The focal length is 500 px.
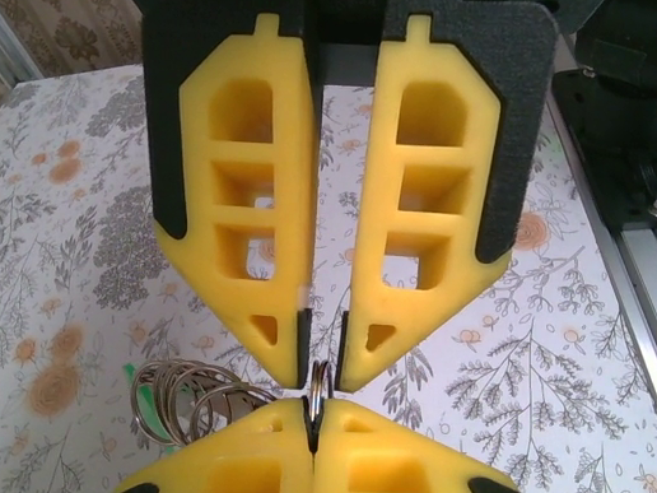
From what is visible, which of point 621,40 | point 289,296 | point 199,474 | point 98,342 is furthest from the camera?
point 98,342

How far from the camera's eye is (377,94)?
0.078 m

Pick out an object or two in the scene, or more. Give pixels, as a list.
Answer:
- thin keyring (318,386)

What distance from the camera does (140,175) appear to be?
535 mm

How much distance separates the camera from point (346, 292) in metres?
0.400

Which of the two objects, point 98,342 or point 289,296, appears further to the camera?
point 98,342

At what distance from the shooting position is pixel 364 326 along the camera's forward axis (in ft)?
0.286

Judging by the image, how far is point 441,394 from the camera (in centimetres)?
33.9

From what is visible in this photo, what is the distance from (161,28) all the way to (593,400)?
0.339m

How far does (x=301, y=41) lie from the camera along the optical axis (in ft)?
0.252

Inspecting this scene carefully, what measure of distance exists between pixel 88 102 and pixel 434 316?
68.8cm

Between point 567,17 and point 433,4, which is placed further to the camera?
point 567,17

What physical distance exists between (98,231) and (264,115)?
0.459 meters

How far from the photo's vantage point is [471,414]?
1.076ft

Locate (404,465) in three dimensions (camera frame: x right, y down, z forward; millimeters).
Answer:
(11, 32, 72)

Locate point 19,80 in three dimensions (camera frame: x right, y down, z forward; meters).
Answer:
(-0.490, -0.263, 0.755)

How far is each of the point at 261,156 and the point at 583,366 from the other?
0.326m

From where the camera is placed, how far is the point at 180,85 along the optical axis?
0.079m
